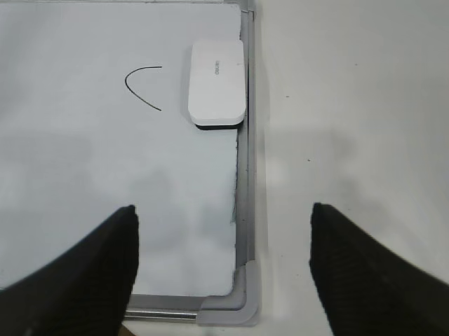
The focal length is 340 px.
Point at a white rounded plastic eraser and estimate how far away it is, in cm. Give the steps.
Position in the image: (217, 91)
Opposite edges: (189, 83), (245, 83)
Span in the image = 245 - 189 = 56 px
Actual span ≈ 6.3 cm
Distance = focal length * actual span / span in the image = 340 * 6.3 / 56 = 38.2 cm
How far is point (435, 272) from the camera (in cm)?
29.8
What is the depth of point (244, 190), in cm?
33.8
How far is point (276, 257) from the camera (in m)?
0.308
